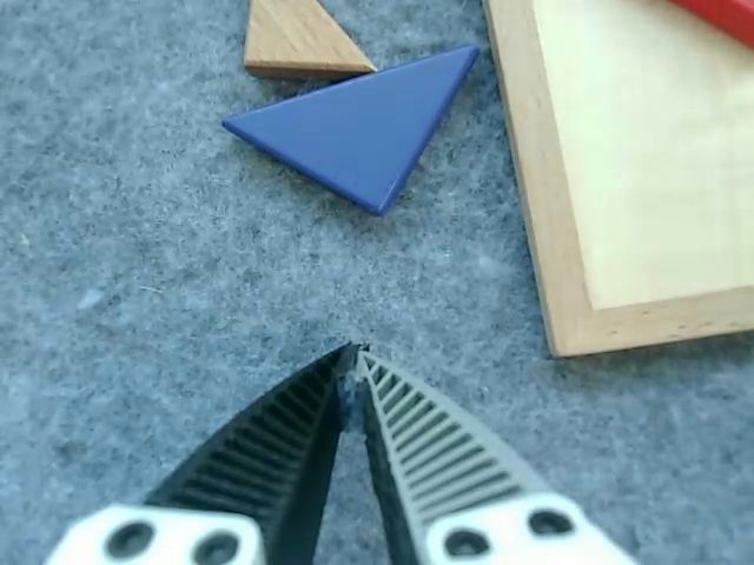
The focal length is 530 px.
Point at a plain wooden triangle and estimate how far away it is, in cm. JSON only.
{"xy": [299, 41], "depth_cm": 13.2}
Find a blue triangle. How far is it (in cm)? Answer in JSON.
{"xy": [361, 128], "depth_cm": 12.7}
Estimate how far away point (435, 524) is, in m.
0.075
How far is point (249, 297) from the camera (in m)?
0.137
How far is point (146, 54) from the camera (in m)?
0.144
